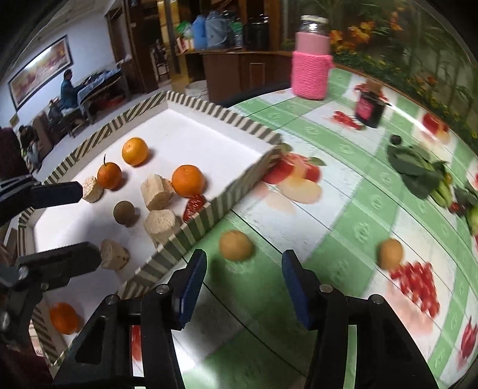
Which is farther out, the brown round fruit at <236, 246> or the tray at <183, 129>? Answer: It's the tray.
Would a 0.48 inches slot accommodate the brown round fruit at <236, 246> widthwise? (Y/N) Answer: N.
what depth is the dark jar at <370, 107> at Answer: Approximately 23.5 centimetres.
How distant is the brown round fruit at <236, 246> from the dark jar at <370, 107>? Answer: 32.8 centimetres or so.
